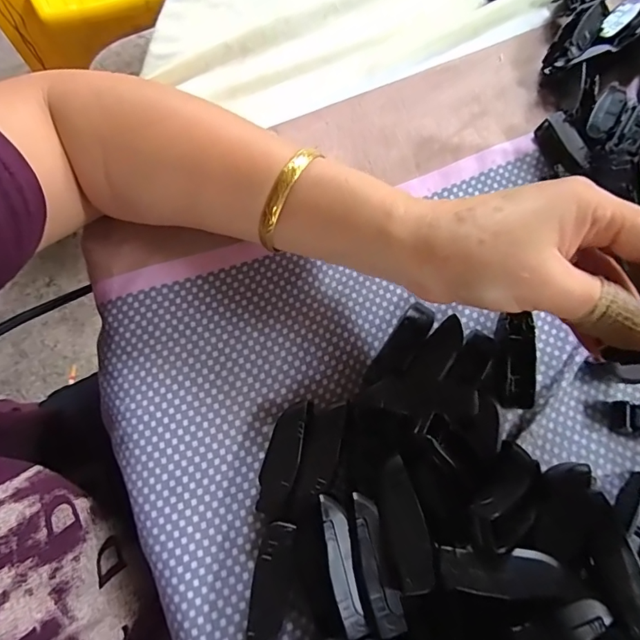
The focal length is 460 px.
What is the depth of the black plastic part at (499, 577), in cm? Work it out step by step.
Edge pixels: (442, 579), (576, 581)
Real span ≈ 5.4 cm
Apparent span = sqrt((576 - 442)^2 + (581 - 579)^2) = 134 px
Distance from the camera = focal length * real span / apparent span = 460 * 5.4 / 134 = 18.5 cm
